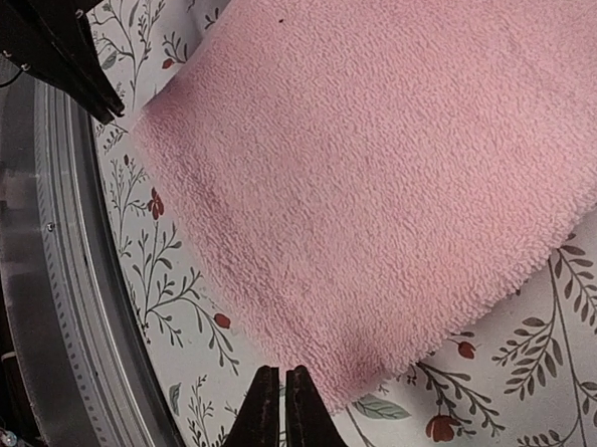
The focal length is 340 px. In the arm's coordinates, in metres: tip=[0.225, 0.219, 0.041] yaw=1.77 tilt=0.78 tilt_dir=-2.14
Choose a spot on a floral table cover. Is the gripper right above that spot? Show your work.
Floral table cover: pixel (513, 381)
Spot straight below the gripper: (321, 354)
Error right in the picture ≈ 0.067 m
Error up in the picture ≈ -0.007 m
Picture right, in the arm's axes = (cos(yaw), sin(yaw)) = (cos(1.77), sin(1.77)) = (-0.198, 0.980)
Picture up, in the arm's axes = (-sin(yaw), cos(yaw)) = (-0.980, -0.198)
Move = error right × picture right + error up × picture up = 0.067 × (-0.198, 0.980) + (-0.007) × (-0.980, -0.198) = (-0.006, 0.067) m
Target = tip + move = (0.225, 0.219) + (-0.006, 0.067) = (0.219, 0.286) m
Length of the move = √((-0.006)² + 0.067²) = 0.067 m
Lined up (within 0.02 m)? 0.067 ≥ 0.02, so no
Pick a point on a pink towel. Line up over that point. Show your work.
Pink towel: pixel (370, 153)
Spot straight below the gripper: (321, 354)
Error right in the picture ≈ 0.020 m
Error up in the picture ≈ 0.068 m
Picture right, in the arm's axes = (cos(yaw), sin(yaw)) = (cos(1.77), sin(1.77)) = (-0.198, 0.980)
Picture up, in the arm's axes = (-sin(yaw), cos(yaw)) = (-0.980, -0.198)
Move = error right × picture right + error up × picture up = 0.020 × (-0.198, 0.980) + 0.068 × (-0.980, -0.198) = (-0.071, 0.006) m
Target = tip + move = (0.225, 0.219) + (-0.071, 0.006) = (0.154, 0.225) m
Length of the move = √((-0.071)² + 0.006²) = 0.071 m
Lined up already (within 0.02 m)? 0.071 ≥ 0.02, so no
